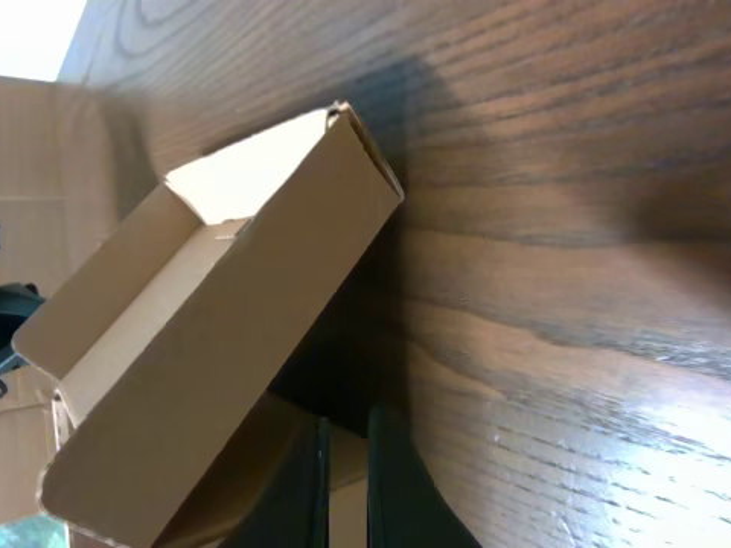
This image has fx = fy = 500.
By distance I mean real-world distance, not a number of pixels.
- Give me the direct distance from the point at (460, 446) to the point at (54, 104).
- ~99.5 centimeters.
- So how far away from us is the point at (661, 168) in this picture?
- ~11.2 centimeters.
- which of the point at (396, 76) and the point at (527, 116) does the camera see from farther away
- The point at (396, 76).
- For this image, determine the depth of the point at (54, 104).
- ~86.5 centimeters.
- Camera distance of the point at (460, 446)?
- ~16.7 centimeters.
